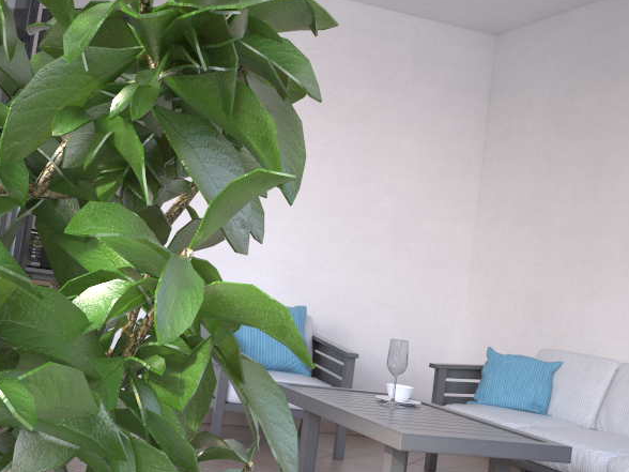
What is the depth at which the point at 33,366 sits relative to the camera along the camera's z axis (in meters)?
0.29

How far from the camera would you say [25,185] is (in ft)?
1.10

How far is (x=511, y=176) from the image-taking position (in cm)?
650

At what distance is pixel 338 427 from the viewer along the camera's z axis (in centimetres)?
542

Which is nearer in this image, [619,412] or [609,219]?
[619,412]

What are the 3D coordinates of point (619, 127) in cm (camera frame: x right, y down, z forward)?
(175, -63, 560)

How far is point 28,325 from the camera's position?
0.27 m

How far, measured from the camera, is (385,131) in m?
6.54

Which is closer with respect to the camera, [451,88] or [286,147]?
[286,147]

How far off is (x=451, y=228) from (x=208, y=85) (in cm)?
651

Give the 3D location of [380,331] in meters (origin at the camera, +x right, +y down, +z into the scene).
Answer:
(0.44, 0.64, 6.51)

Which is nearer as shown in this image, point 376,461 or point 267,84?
point 267,84

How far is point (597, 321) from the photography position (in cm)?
556

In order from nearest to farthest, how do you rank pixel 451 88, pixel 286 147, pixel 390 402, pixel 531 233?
pixel 286 147 → pixel 390 402 → pixel 531 233 → pixel 451 88

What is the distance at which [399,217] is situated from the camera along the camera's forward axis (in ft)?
21.6

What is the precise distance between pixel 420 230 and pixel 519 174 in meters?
0.76

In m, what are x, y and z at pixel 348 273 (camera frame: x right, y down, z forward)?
(0.22, 0.25, 6.42)

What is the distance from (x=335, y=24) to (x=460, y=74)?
663 cm

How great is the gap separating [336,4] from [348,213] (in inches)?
55.7

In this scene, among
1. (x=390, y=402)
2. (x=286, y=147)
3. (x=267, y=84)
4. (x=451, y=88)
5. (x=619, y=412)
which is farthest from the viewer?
(x=451, y=88)

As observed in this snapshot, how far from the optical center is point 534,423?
497 cm

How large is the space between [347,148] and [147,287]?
20.2 feet

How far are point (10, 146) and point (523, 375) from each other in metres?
5.31
